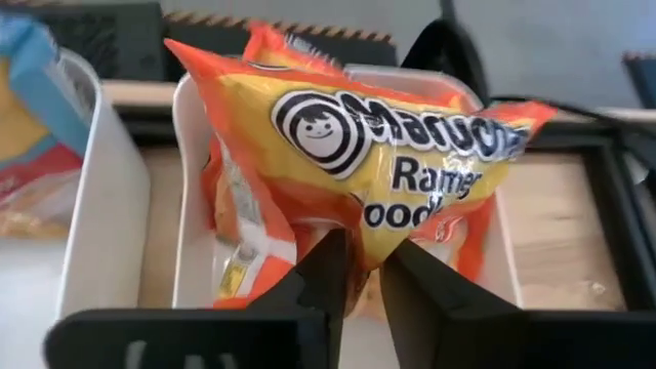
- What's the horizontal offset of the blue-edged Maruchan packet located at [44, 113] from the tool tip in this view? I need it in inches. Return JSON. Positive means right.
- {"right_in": -4.6}
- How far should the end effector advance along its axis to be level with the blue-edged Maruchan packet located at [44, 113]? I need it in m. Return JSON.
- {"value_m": 0.025}
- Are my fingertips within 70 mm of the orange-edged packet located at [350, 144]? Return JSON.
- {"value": true}
